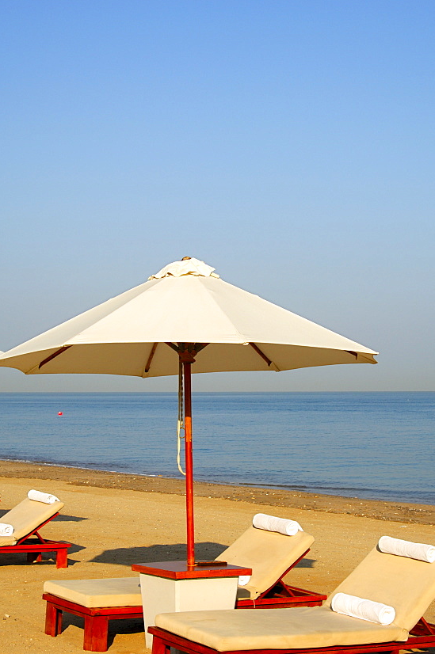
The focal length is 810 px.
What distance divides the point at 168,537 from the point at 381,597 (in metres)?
5.71

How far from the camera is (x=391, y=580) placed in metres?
4.97

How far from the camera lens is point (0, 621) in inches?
226

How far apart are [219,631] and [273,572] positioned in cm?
179

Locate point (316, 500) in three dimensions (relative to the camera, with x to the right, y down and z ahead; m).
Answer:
(2.09, 3.68, 16.96)

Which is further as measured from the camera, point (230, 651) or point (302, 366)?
point (302, 366)

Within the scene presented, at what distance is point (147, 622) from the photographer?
4948 mm

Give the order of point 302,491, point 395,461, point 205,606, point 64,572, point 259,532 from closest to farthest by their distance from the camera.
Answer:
point 205,606 → point 259,532 → point 64,572 → point 302,491 → point 395,461

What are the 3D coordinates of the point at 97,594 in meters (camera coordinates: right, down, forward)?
(-0.76, 1.68, 5.06)

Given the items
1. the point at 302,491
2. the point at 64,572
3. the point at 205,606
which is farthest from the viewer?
the point at 302,491

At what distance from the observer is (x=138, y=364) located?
270 inches

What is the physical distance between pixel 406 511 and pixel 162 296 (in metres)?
11.7

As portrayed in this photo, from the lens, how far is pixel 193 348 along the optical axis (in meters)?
5.41

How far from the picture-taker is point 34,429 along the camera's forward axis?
54695mm

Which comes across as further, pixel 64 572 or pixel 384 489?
pixel 384 489

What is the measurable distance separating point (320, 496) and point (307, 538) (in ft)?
41.1

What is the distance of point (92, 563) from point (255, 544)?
2.58 meters

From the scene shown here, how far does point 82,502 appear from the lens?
14248mm

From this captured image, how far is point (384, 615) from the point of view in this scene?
455 cm

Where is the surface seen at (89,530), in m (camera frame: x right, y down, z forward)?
(-1.71, 2.72, 10.80)

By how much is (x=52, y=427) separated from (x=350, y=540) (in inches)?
1963

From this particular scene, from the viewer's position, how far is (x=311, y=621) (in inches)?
176

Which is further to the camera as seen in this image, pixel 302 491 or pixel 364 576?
pixel 302 491
